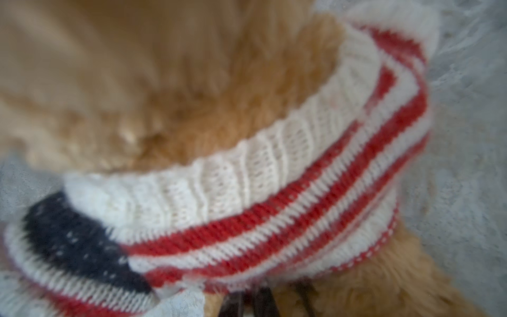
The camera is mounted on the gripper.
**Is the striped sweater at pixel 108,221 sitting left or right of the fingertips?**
Left, that's it.

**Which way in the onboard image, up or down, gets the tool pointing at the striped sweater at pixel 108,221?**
Camera frame says up.

